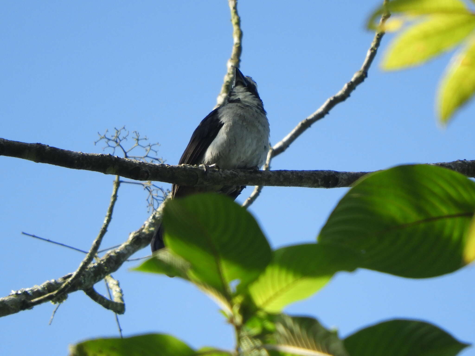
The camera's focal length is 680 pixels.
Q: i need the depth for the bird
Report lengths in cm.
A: Approximately 61.8 cm.
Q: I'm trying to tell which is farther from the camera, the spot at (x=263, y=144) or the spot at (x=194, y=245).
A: The spot at (x=263, y=144), by depth.
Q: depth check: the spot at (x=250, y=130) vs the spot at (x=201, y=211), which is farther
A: I think the spot at (x=250, y=130).
